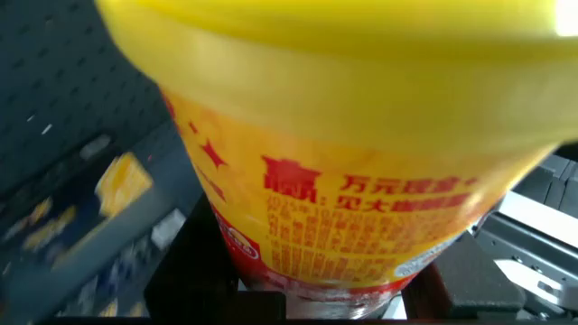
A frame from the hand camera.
The photo places the spot at pixel (175, 210) at a depth of 432 mm.
The depth of the spot at pixel (23, 127) is 326 mm.
Measured from the camera, the spot at pixel (11, 172) is 339 mm away.
Measured from the camera, the spot at pixel (105, 256) is 389 mm away.
The scene depth at the spot at pixel (70, 160) is 383 mm.
The spot at pixel (42, 261) sits 383 mm from the camera.
